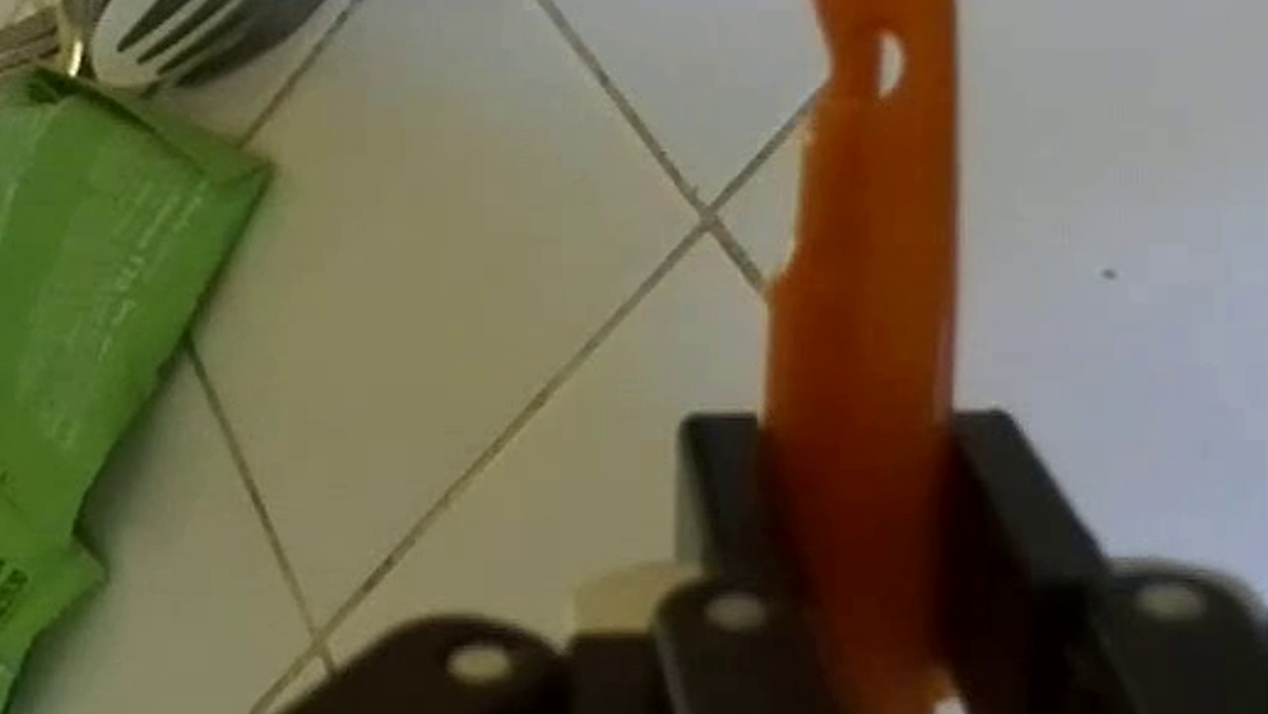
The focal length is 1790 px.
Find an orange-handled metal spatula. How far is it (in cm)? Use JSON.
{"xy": [875, 233], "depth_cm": 15.7}
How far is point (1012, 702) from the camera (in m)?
0.145
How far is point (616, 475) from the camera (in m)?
0.309
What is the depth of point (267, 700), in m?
0.353
